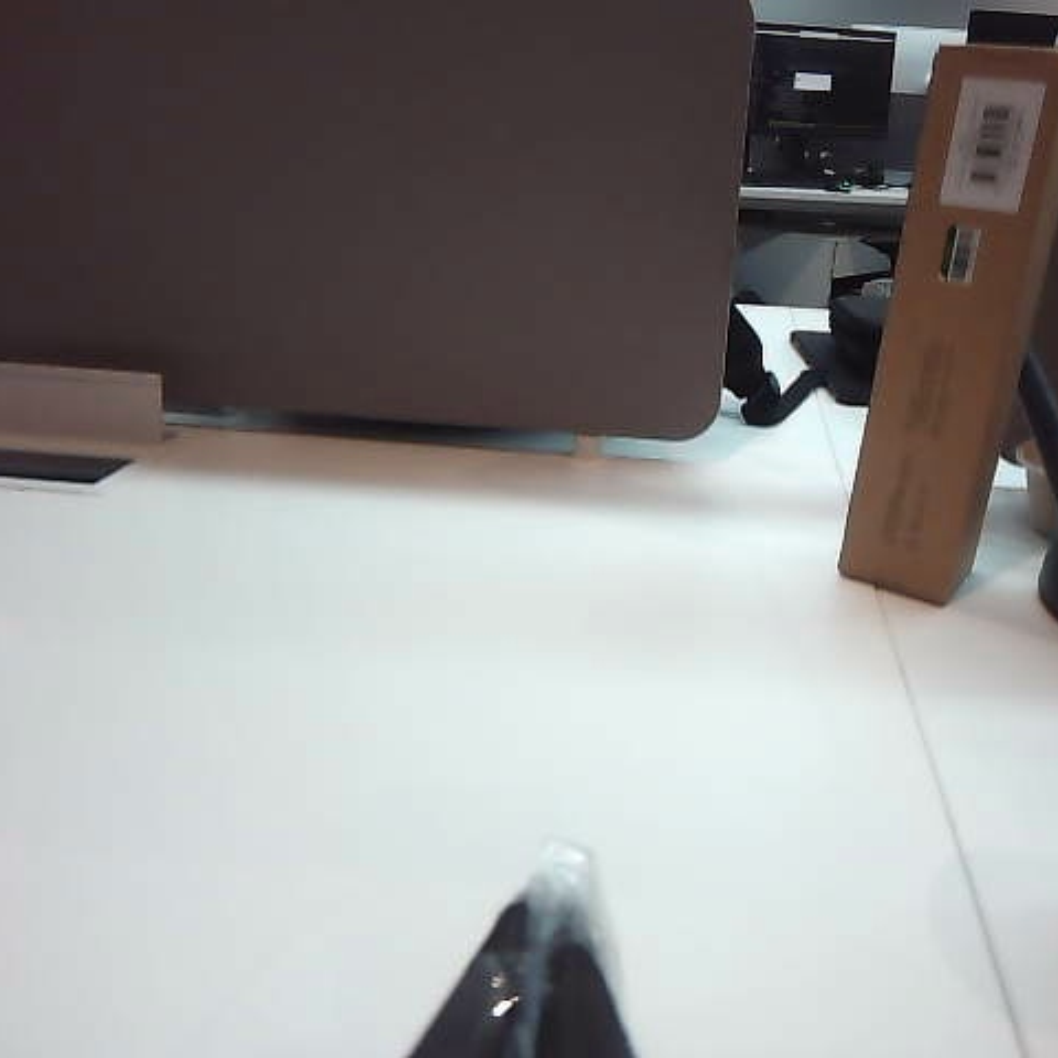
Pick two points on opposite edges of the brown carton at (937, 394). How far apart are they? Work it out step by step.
Physical size ≈ 28.8 cm
Opposite edges: (892, 592), (1018, 49)
Size in pixels = sqrt((1018 - 892)^2 + (592 - 49)^2) = 557 px
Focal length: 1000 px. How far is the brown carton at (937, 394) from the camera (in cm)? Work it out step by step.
Depth = focal length * physical size / size in pixels = 1000 * 28.8 / 557 = 51.7 cm
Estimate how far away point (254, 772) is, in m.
0.400
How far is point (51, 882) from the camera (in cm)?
33.9
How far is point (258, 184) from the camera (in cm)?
70.5
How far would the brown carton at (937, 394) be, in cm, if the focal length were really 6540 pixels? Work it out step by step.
Depth = focal length * physical size / size in pixels = 6540 * 28.8 / 557 = 338.2 cm
